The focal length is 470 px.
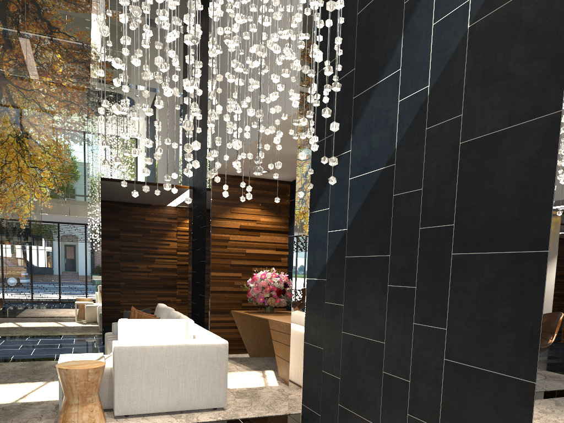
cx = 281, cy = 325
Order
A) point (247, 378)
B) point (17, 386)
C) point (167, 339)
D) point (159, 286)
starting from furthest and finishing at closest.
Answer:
point (159, 286) → point (247, 378) → point (17, 386) → point (167, 339)

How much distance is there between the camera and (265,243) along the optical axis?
7624 millimetres

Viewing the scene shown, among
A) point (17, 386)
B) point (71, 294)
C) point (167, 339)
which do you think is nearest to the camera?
point (167, 339)

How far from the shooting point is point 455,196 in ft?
8.05

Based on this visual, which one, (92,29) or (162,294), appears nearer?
(92,29)

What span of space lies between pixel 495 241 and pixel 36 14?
719 centimetres

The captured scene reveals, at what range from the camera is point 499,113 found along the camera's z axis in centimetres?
219

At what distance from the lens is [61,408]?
13.0ft

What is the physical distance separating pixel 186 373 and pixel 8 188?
14.2 ft

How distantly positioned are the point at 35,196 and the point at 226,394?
4422 millimetres

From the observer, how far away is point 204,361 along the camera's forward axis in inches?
174

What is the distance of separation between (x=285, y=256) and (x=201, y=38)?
3.74 m

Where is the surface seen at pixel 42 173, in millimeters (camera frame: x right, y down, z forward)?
(-3385, -2155, 6717)

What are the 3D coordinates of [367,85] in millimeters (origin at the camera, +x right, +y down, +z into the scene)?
(574, -1623, 3206)

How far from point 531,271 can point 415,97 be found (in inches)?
52.2

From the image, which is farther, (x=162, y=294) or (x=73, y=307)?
(x=162, y=294)

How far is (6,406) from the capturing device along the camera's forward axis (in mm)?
4479

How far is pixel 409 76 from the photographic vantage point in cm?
279

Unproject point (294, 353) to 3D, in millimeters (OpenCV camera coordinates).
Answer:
(119, 260, 4374)

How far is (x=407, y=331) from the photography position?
2832 mm

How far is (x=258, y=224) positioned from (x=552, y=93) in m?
5.83

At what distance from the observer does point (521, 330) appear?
209 centimetres

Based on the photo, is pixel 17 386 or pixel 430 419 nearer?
pixel 430 419
